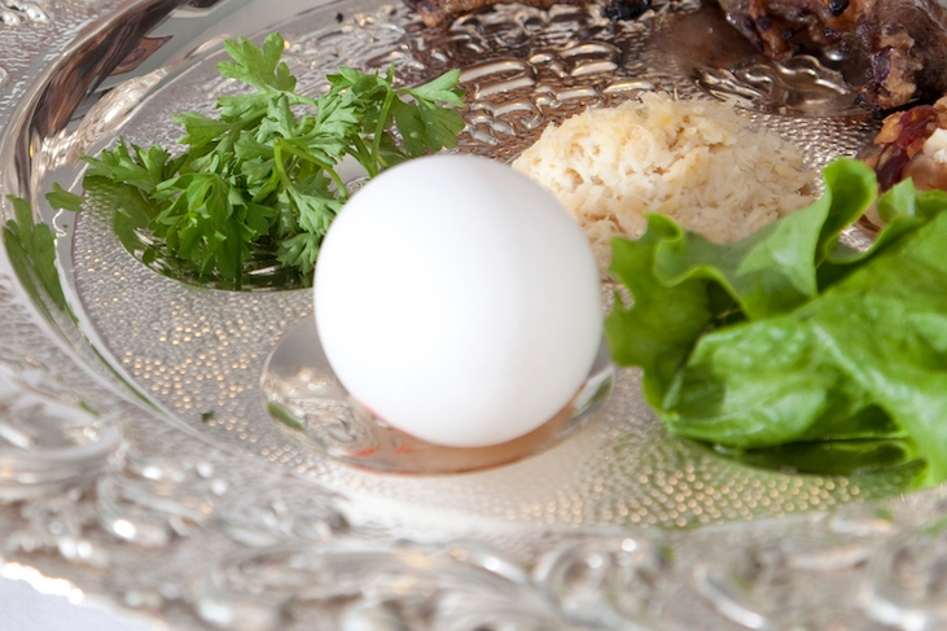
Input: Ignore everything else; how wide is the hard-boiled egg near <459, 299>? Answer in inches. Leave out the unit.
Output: 1.6
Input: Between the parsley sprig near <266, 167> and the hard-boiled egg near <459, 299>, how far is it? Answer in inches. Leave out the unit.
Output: 2.4
